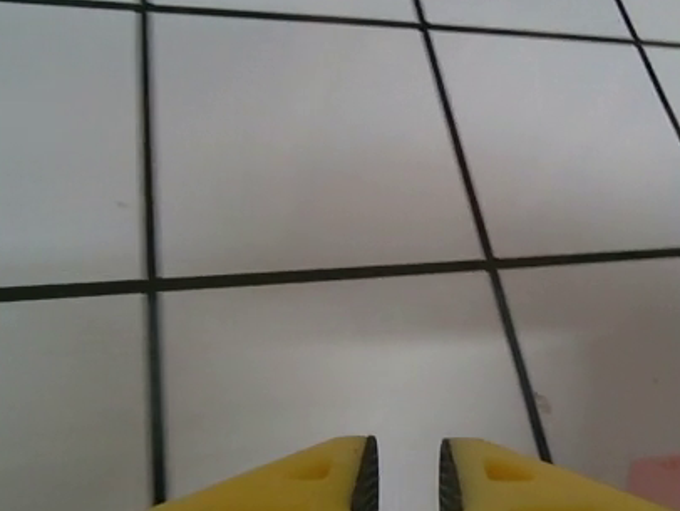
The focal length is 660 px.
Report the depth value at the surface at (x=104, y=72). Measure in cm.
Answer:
Estimated at 20.6 centimetres.
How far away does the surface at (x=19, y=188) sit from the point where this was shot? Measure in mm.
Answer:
Around 184 millimetres.
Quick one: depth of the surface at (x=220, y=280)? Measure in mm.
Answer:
Roughly 184 millimetres.
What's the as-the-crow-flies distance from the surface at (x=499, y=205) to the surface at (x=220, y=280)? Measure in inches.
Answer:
Best guess: 3.7 inches.
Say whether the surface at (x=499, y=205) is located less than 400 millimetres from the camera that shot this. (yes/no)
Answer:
yes
